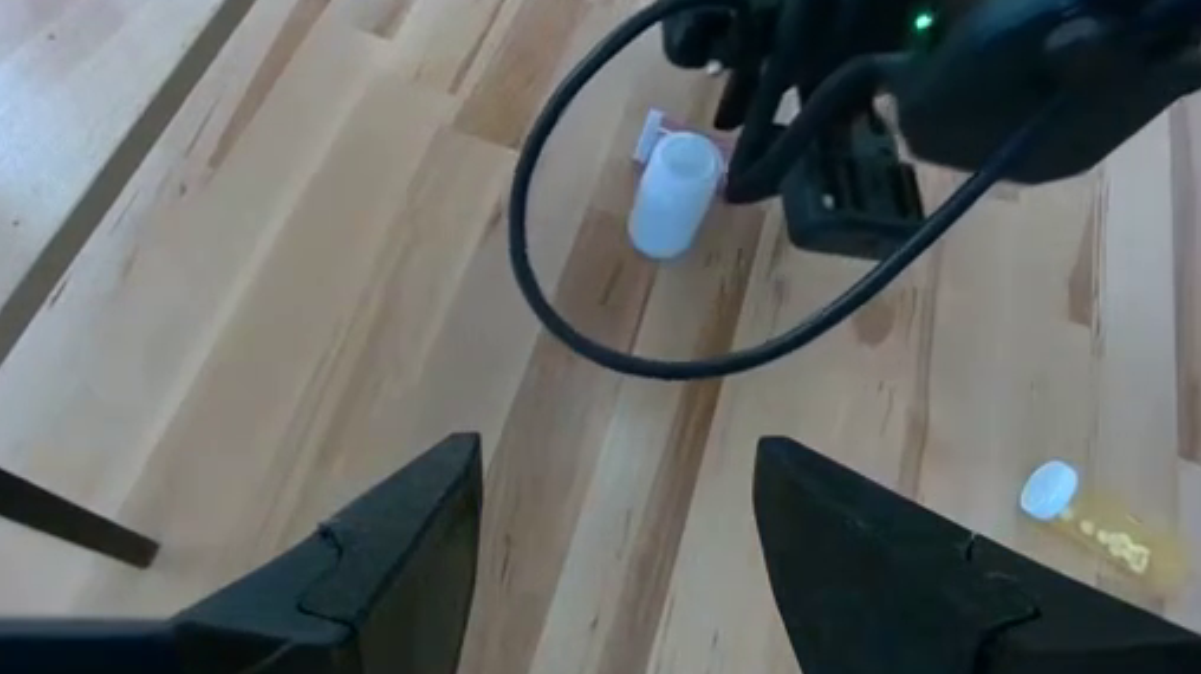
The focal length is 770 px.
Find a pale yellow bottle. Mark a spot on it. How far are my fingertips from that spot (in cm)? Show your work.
Where the fingertips would meet: pixel (633, 473), depth ≈ 11.0 cm
Pale yellow bottle: pixel (1069, 507), depth ≈ 34.9 cm
Ahead = object depth - fingertip depth = 34.9 - 11.0 = 23.9 cm
Right of the fingertips ≈ 22.3 cm
Down from the fingertips ≈ 5.8 cm
Total distance = √(ahead² + right² + down²) = √(23.9² + 22.3² + 5.8²) = 33.2 cm
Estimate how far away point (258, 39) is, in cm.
41.1
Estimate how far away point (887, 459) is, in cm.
35.0
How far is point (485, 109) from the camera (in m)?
0.407
